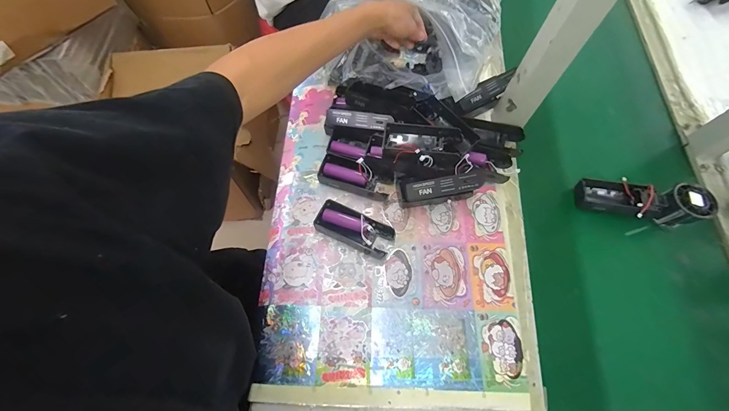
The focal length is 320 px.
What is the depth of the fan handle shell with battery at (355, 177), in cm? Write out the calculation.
Endpoints: (317, 173), (389, 195)
Real size ≈ 11.3 cm
Size in pixels = √((389 − 317)² + (195 − 173)²) = 75 px
Depth = focal length × real size / size in pixels = 320 × 11.3 / 75 = 48.2 cm
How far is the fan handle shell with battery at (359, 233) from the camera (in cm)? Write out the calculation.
Endpoints: (322, 206), (394, 240)
Real size ≈ 11.2 cm
Size in pixels = √((394 − 322)² + (240 − 206)²) = 80 px
Depth = focal length × real size / size in pixels = 320 × 11.2 / 80 = 44.8 cm
